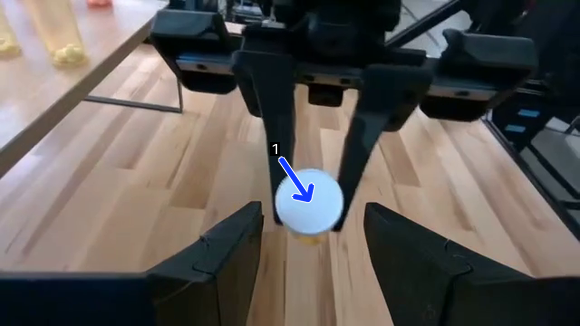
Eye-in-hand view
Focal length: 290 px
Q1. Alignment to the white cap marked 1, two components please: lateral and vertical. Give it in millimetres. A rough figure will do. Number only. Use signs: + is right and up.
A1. (-4, 9)

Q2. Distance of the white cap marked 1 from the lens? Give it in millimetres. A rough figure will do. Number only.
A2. 103

